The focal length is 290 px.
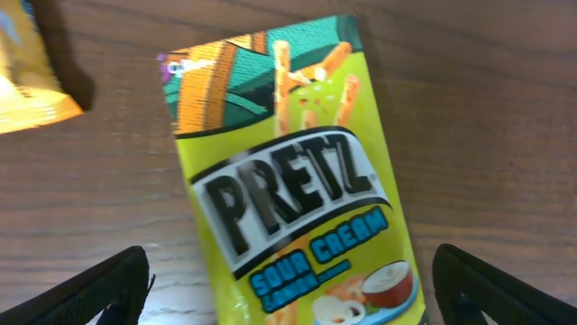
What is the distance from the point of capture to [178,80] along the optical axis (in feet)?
0.370

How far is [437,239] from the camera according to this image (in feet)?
0.440

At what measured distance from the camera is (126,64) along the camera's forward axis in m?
0.136

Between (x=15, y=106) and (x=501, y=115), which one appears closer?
(x=15, y=106)

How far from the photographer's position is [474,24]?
0.142 m

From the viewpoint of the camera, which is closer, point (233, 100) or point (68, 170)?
point (233, 100)

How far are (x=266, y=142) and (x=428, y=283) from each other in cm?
9.9

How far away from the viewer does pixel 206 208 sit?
106 millimetres

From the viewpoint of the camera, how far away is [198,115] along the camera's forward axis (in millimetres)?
111

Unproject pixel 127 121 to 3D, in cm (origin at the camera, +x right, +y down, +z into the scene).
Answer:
(-7.3, -1.8, 13.4)

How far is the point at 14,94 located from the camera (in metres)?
0.112

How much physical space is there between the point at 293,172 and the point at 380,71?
7.1 cm

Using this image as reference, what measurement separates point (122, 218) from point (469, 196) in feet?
0.524

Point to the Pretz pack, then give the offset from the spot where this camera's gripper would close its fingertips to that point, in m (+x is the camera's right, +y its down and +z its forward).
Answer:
[288, 181], offset (0.001, -0.028, 0.011)

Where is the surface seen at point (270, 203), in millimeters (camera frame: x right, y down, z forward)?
(-6, 15, 104)

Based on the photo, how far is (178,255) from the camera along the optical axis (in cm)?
13.0

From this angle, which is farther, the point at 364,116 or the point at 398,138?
the point at 398,138

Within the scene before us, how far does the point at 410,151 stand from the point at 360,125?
41 mm
